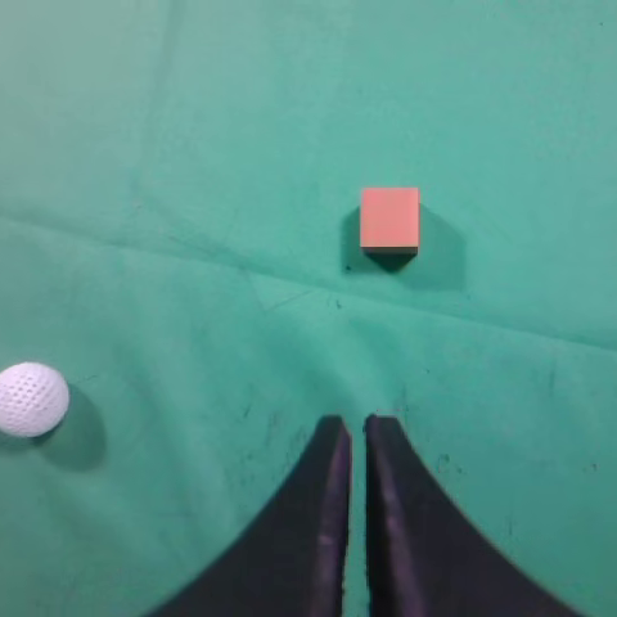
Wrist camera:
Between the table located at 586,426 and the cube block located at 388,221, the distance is 15.7 centimetres.
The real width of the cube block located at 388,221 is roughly 3.2 centimetres.
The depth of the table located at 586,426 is 35.0 centimetres.
